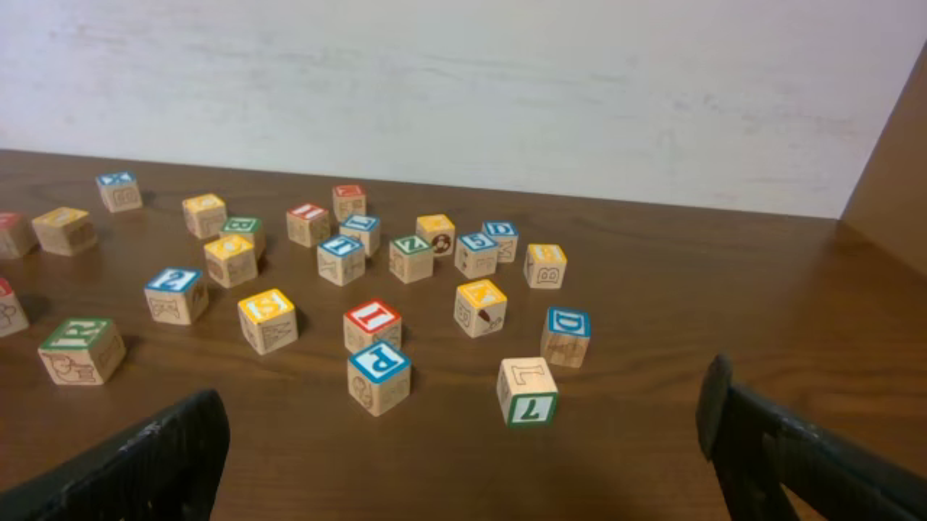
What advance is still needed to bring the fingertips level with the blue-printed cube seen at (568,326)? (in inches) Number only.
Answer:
8.7
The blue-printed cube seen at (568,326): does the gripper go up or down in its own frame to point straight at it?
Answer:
down
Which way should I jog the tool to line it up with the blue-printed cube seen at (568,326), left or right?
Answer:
right
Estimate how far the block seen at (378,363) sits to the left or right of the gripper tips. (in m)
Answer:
0.051 left
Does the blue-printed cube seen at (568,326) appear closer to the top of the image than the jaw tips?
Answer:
yes
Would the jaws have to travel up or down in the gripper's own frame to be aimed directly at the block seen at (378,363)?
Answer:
down
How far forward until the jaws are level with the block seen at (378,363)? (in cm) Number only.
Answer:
16.7
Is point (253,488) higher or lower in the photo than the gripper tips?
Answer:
lower
